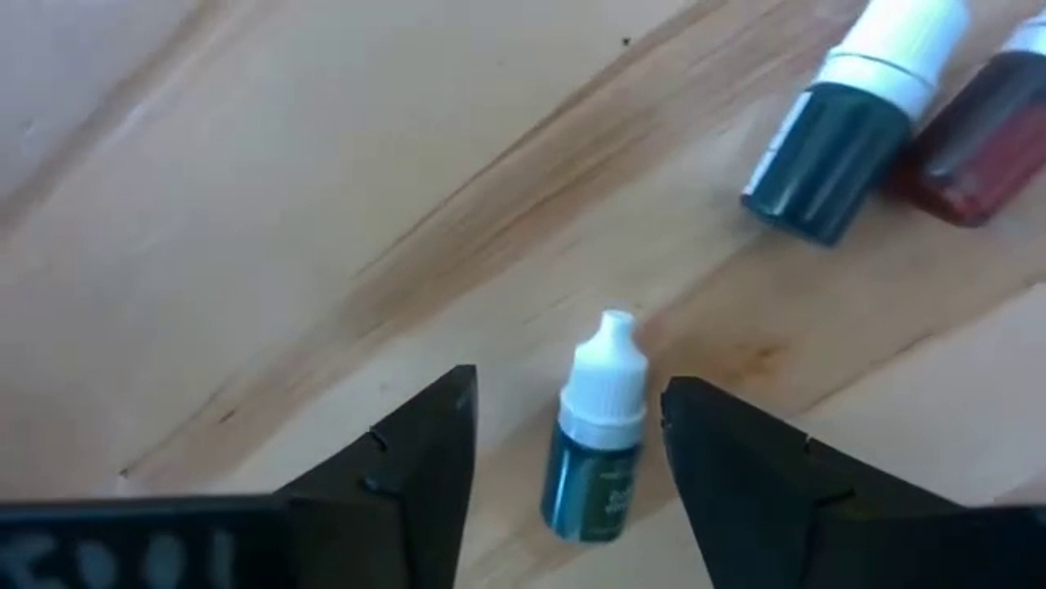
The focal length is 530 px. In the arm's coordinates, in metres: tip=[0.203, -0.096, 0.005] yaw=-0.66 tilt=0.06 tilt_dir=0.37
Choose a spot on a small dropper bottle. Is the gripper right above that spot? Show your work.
Small dropper bottle: pixel (592, 440)
Going straight down, the gripper lands at: (576, 391)
Error right in the picture ~ 0.003 m
Error up in the picture ~ -0.007 m
Picture right, in the arm's axes = (cos(yaw), sin(yaw)) = (cos(-0.66), sin(-0.66)) = (0.790, -0.613)
Picture up, in the arm's axes = (-sin(yaw), cos(yaw)) = (0.613, 0.790)
Move = error right * picture right + error up * picture up = 0.003 * (0.790, -0.613) + (-0.007) * (0.613, 0.790) = (-0.002, -0.007) m
Goal = tip + move = (0.203, -0.096) + (-0.002, -0.007) = (0.201, -0.103) m
Length of the move = sqrt((-0.002)**2 + (-0.007)**2) = 0.007 m
Lined up (within 0.02 m)? 0.007 < 0.02, so yes
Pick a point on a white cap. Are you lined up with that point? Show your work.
White cap: pixel (893, 44)
Going straight down, the gripper lands at: (576, 391)
Error right in the picture ~ 0.048 m
Error up in the picture ~ 0.064 m
Picture right, in the arm's axes = (cos(yaw), sin(yaw)) = (cos(-0.66), sin(-0.66)) = (0.790, -0.613)
Picture up, in the arm's axes = (-sin(yaw), cos(yaw)) = (0.613, 0.790)
Move = error right * picture right + error up * picture up = 0.048 * (0.790, -0.613) + 0.064 * (0.613, 0.790) = (0.077, 0.021) m
Goal = tip + move = (0.203, -0.096) + (0.077, 0.021) = (0.280, -0.075) m
Length of the move = sqrt(0.077**2 + 0.021**2) = 0.080 m
Lined up (within 0.02 m)? 0.080 >= 0.02, so no
